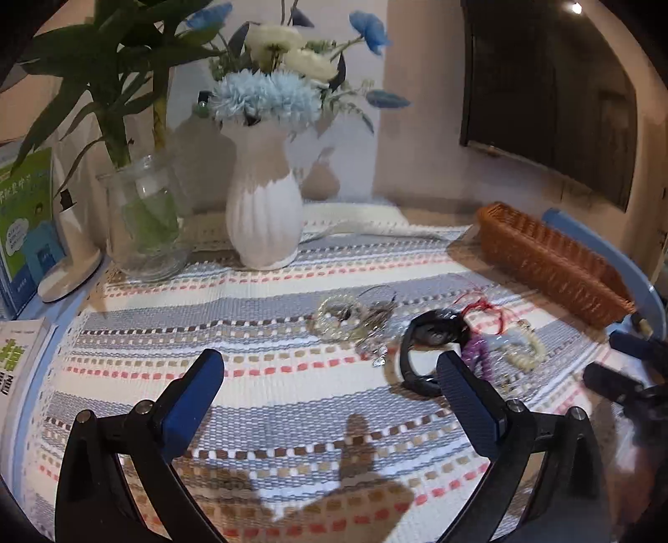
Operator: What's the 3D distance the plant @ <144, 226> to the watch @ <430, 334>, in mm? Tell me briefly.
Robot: 329 millimetres
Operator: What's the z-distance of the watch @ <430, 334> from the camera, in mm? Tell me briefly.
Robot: I'd estimate 196 millimetres.
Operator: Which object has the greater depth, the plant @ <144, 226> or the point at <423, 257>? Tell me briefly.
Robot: the point at <423, 257>
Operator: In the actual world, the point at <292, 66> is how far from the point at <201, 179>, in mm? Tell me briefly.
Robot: Just about 245 millimetres.
